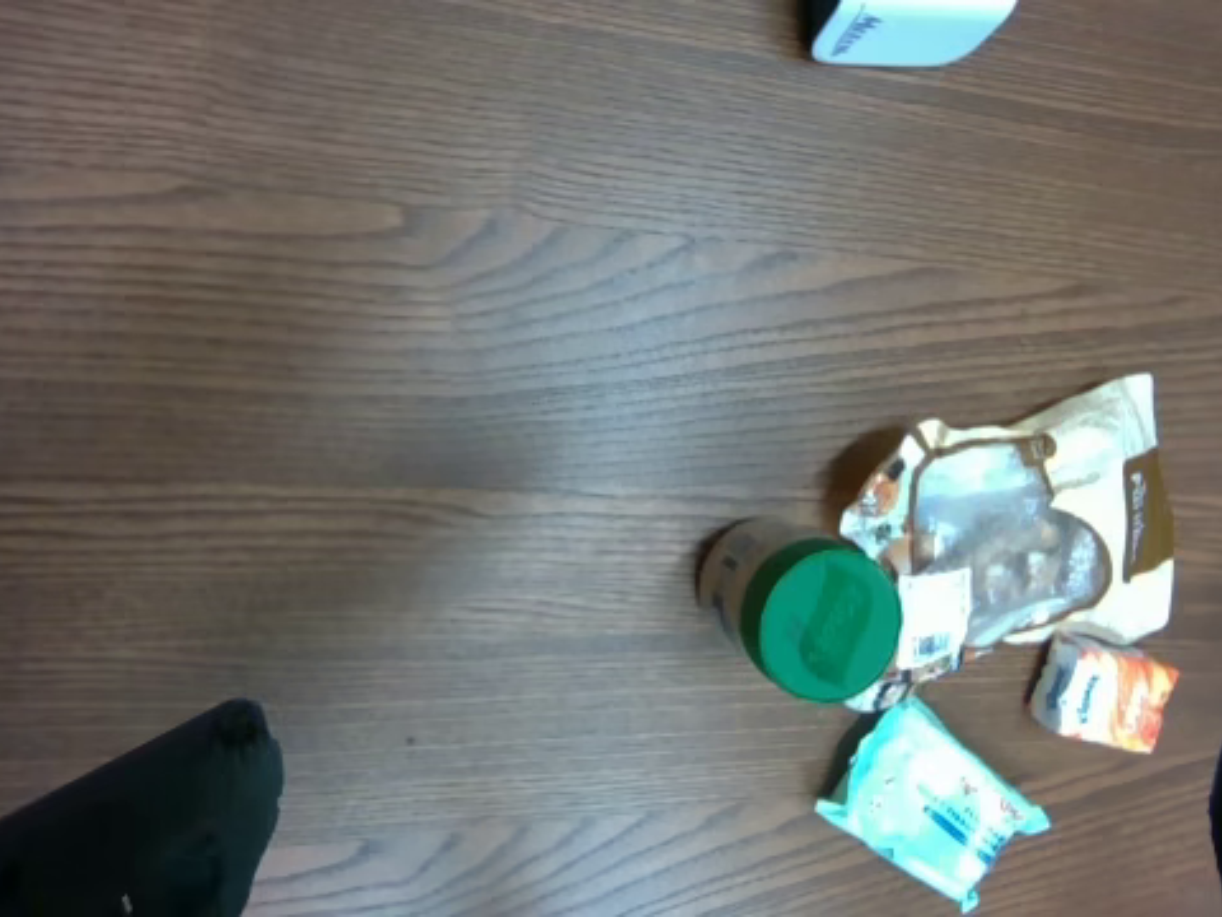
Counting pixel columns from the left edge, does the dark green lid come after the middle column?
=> yes
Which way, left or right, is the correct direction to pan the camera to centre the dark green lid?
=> right
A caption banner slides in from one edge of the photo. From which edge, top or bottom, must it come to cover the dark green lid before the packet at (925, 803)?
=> top
